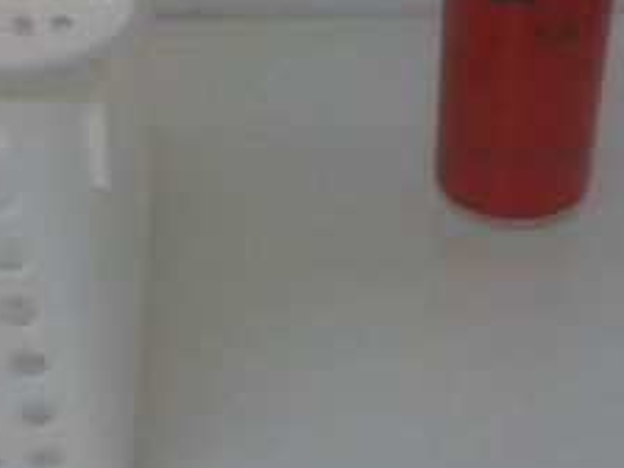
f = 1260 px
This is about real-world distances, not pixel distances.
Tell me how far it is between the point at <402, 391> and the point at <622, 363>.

70 mm

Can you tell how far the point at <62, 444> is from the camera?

315 mm

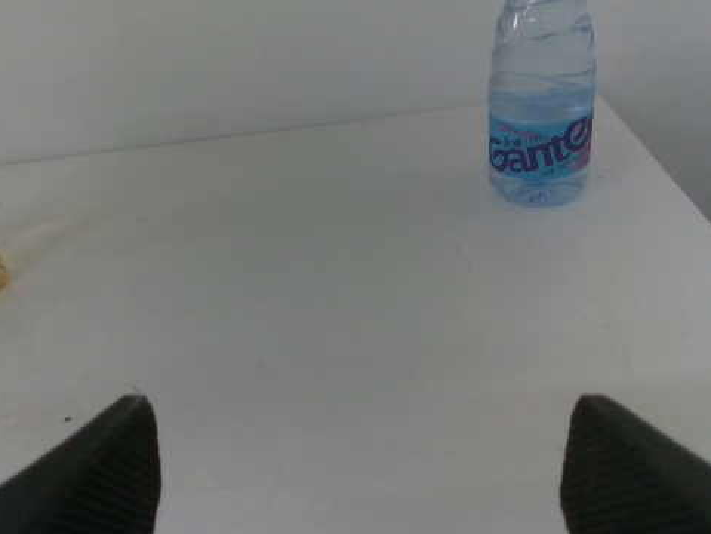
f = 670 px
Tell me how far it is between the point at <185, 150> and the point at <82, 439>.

536 mm

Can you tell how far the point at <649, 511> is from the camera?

93 mm

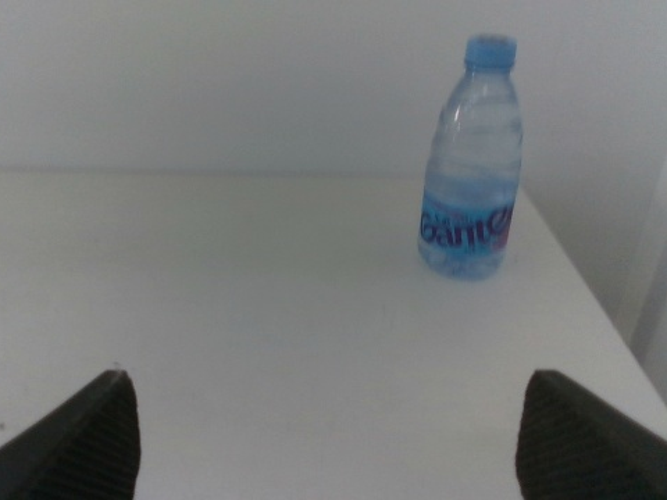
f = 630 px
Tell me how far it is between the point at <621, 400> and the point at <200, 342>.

249 mm

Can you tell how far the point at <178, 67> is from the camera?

580 mm

